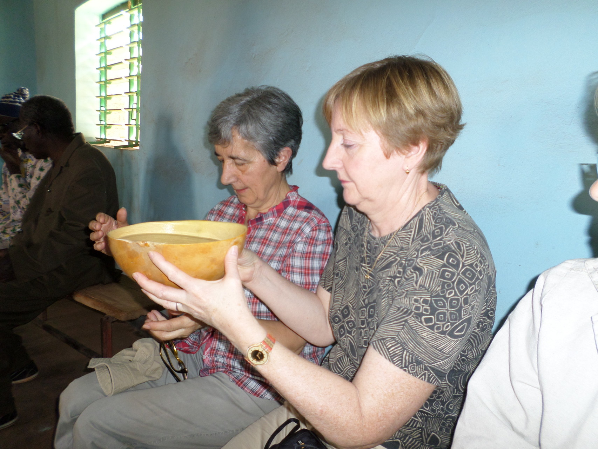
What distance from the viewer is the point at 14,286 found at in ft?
6.59

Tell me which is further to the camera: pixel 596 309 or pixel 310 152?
pixel 310 152

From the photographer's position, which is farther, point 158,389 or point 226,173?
point 226,173

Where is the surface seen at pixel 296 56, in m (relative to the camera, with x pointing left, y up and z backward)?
(0.01, 0.69, -1.61)

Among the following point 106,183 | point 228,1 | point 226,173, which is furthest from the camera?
point 106,183

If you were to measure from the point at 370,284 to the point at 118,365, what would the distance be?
0.90 metres

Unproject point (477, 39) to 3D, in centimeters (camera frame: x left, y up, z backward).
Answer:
(-49, 51, -108)

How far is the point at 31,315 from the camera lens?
2083mm

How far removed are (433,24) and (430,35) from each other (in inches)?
1.2

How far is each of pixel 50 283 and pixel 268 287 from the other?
158cm

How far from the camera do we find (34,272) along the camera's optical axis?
2.02 metres

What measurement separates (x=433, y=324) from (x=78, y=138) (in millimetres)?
2404

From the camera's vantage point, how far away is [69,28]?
3.60 meters

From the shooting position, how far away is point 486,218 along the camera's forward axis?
1.12m

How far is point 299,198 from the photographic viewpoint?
1438 millimetres

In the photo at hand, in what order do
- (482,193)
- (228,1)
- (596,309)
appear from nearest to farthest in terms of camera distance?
1. (596,309)
2. (482,193)
3. (228,1)

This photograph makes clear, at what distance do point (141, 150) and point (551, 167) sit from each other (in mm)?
2437

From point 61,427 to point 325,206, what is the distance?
1.20 m

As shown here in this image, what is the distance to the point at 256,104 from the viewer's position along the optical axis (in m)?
1.40

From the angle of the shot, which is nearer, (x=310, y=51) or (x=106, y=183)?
(x=310, y=51)

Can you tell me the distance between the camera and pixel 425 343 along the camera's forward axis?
73cm

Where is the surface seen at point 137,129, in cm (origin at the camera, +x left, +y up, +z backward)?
(121, 71, -296)

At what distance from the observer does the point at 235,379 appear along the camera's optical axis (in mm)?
1226
